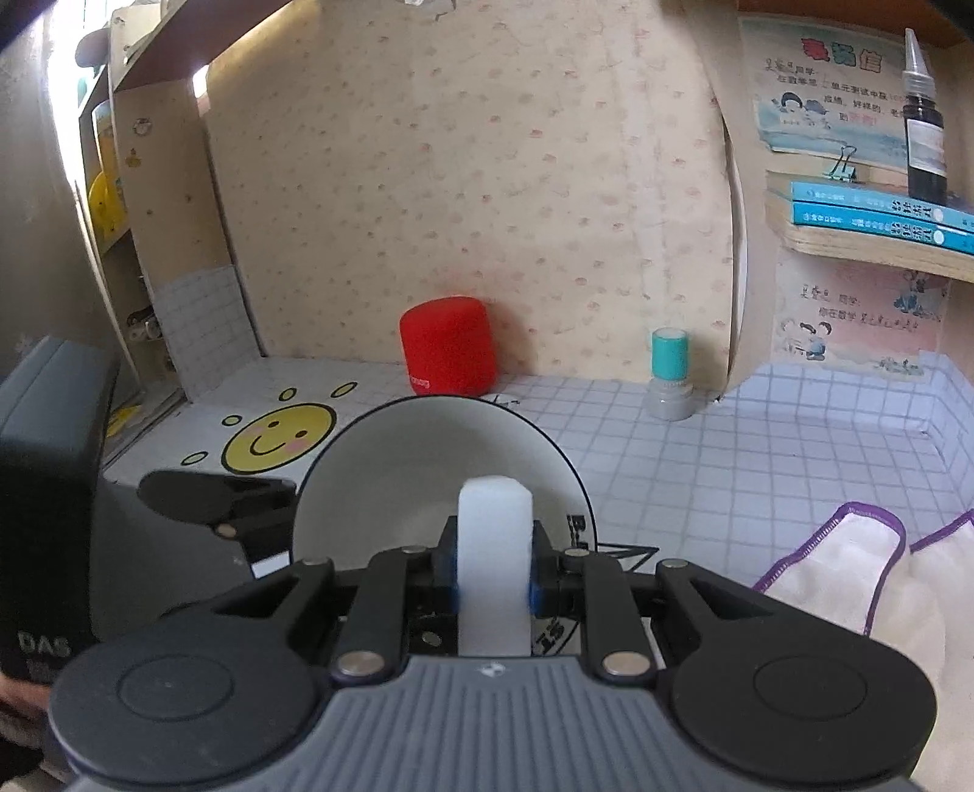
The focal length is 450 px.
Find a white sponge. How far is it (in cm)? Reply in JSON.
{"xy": [495, 548], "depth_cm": 10.4}
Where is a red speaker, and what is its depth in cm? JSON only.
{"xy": [448, 343], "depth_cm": 36.8}
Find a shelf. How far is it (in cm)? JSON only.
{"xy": [864, 250], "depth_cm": 13.3}
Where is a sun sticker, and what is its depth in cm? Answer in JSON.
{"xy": [276, 435], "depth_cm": 39.6}
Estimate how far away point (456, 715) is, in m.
0.046
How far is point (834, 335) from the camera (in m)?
0.250
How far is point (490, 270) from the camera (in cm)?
38.4
